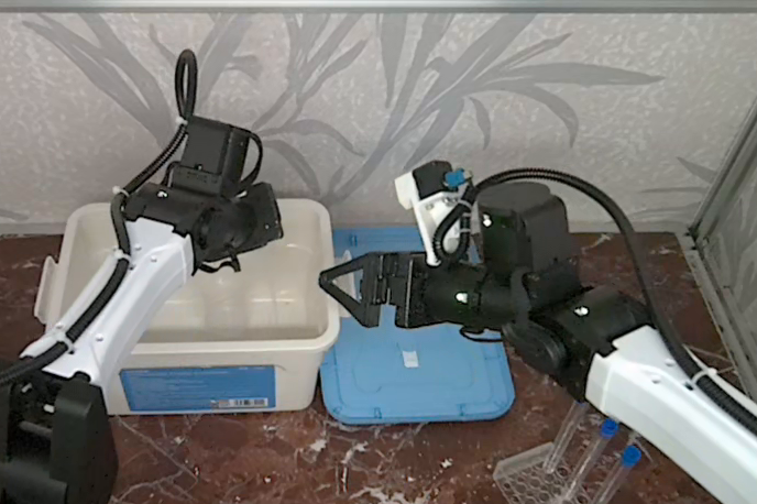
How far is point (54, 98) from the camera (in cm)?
110.2
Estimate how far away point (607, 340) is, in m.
0.578
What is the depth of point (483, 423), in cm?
103.0
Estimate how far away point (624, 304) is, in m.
0.605
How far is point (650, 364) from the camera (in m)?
0.557
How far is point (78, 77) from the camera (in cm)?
107.8
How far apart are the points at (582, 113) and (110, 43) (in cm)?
65.2
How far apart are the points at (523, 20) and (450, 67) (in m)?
0.106
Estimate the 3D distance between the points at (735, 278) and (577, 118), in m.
0.359
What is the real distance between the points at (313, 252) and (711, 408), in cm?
58.5
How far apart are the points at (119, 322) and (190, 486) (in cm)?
39.8
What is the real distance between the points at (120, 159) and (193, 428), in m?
0.419
